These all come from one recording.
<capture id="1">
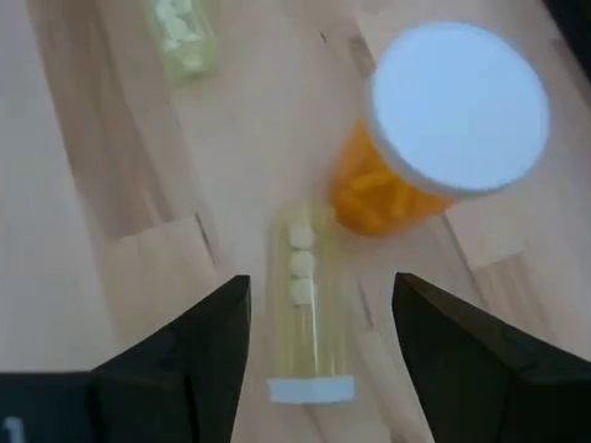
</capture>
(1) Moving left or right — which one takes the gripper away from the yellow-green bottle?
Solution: right
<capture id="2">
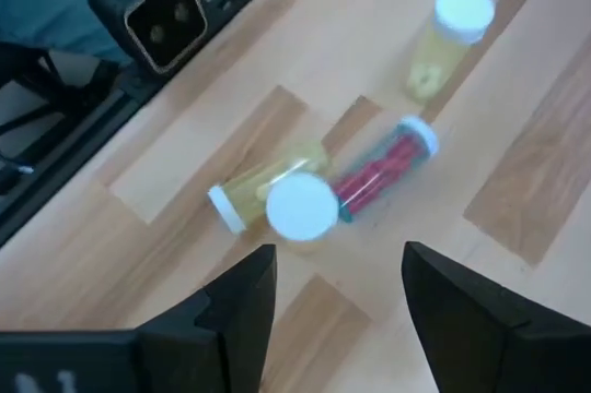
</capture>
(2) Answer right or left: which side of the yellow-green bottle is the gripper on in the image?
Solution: left
